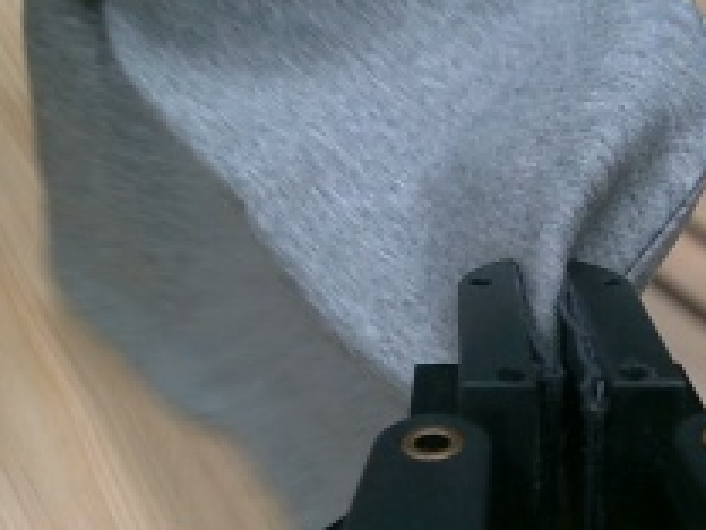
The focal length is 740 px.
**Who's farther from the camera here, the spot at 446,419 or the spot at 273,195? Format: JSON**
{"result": "spot at 273,195"}

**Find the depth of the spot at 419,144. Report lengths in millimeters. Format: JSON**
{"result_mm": 172}

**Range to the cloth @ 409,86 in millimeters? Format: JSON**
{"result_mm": 182}

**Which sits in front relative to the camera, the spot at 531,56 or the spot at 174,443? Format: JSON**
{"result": "spot at 531,56"}

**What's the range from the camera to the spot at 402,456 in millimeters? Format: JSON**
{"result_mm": 66}

